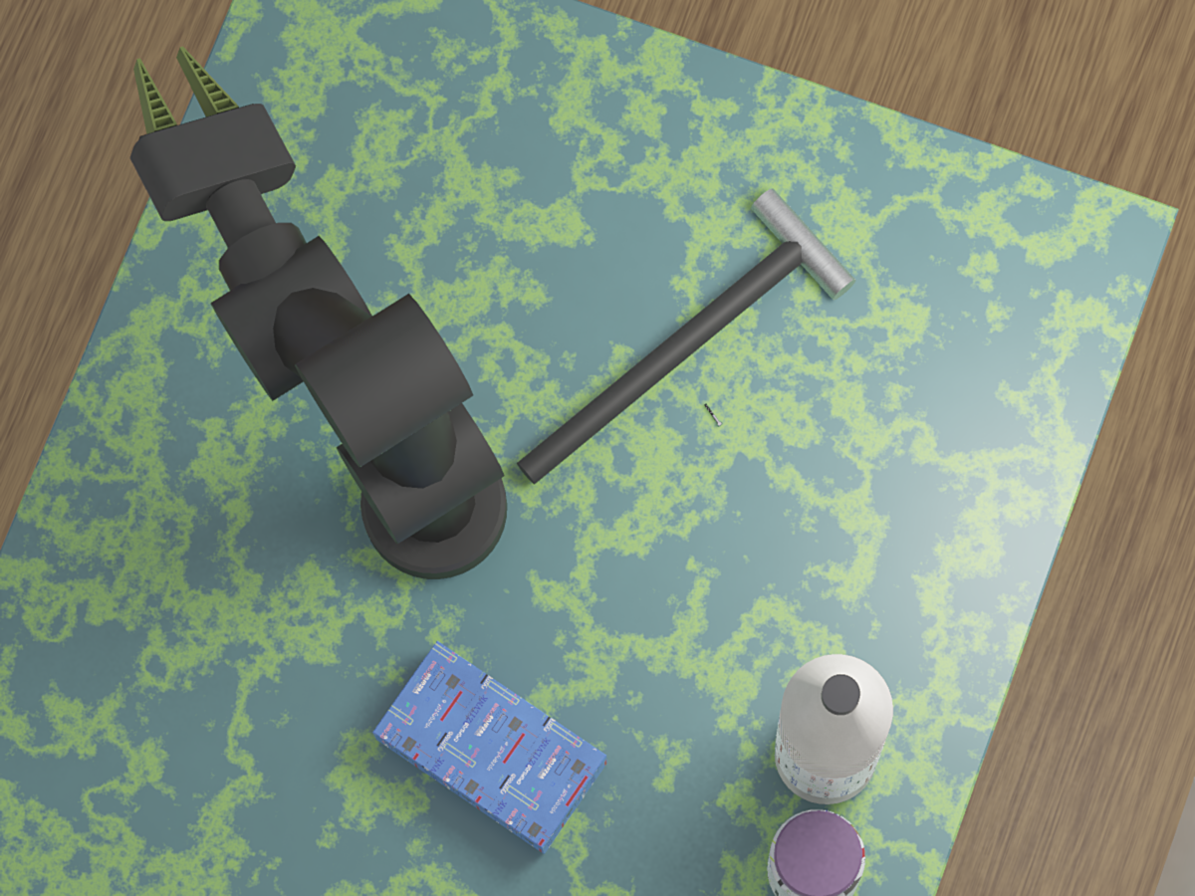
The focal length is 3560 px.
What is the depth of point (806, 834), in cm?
290.9
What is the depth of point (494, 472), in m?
2.900
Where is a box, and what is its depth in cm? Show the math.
Location: (490, 747)
Edges: (404, 687), (576, 805)
Apparent span = √((576 - 404)² + (805 - 687)²) = 209 px
True span ≈ 17.8 cm
Depth = focal length × true span / apparent span = 3560 × 17.8 / 209 = 303.2 cm
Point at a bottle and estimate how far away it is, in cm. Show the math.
Location: (832, 728)
Edges: (780, 716), (884, 742)
Apparent span = √((884 - 780)² + (742 - 716)²) = 107 px
True span ≈ 8.4 cm
Depth = focal length × true span / apparent span = 3560 × 8.4 / 107 = 279.5 cm
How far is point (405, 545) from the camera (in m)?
3.055
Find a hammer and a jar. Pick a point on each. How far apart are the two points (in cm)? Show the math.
Hammer: pixel (699, 330), depth ≈ 310.3 cm
Jar: pixel (816, 856), depth ≈ 290.5 cm
Difference across the image ≈ 44.5 cm
Depth difference = 310.3 - 290.5 = 19.8 cm
Straight-line distance = √(difference across the image² + depth difference²) = √(44.5² + 19.8²) = 48.7 cm
